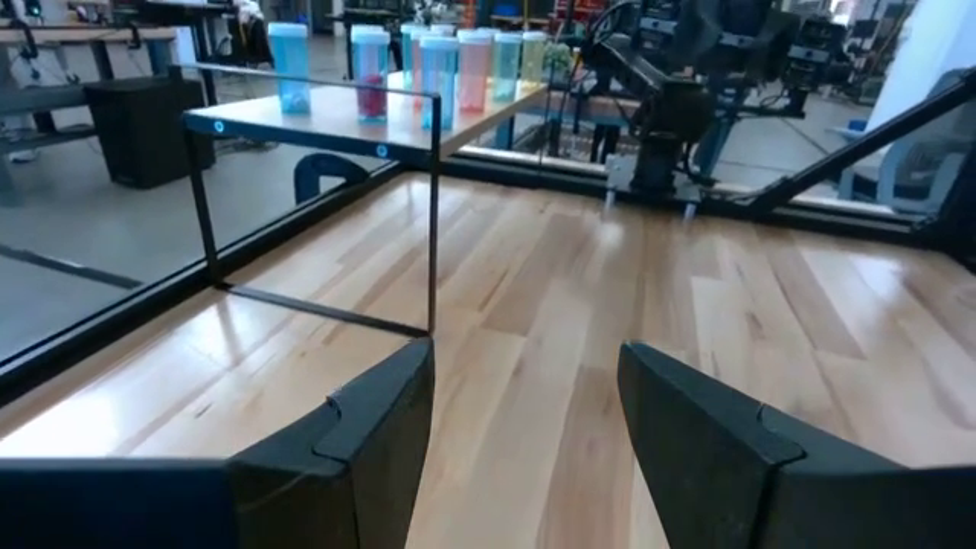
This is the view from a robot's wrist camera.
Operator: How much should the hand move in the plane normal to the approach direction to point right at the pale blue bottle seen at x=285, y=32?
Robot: 15.7 centimeters to the left, 10.1 centimeters up
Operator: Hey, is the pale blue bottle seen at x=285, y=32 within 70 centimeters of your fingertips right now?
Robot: yes
